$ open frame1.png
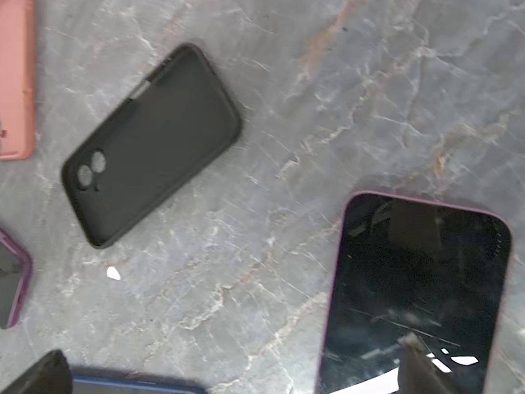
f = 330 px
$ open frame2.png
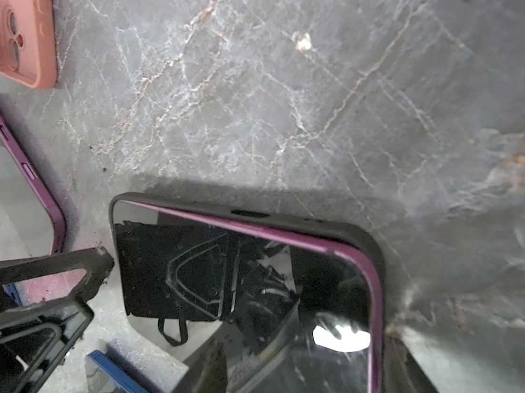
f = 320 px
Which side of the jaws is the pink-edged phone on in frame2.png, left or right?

left

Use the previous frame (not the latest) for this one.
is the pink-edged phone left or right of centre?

right

